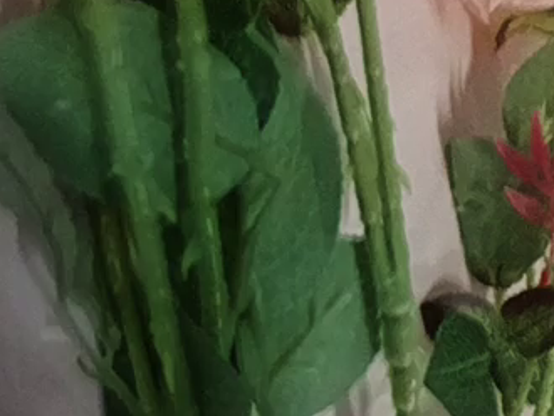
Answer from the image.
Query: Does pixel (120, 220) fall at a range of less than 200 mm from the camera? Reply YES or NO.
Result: YES
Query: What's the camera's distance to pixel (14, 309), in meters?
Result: 0.085 m
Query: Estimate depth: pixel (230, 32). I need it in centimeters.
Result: 8.8 cm
